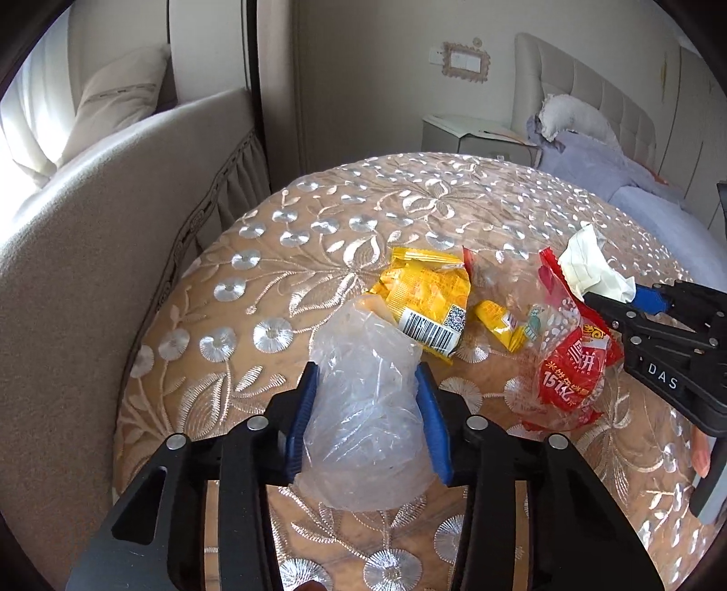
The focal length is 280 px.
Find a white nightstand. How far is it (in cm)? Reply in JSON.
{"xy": [455, 134], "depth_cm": 94.4}
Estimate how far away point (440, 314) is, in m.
0.139
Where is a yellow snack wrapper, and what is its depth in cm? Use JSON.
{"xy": [425, 286], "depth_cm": 14.8}
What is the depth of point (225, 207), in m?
0.392
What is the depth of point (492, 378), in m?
0.141
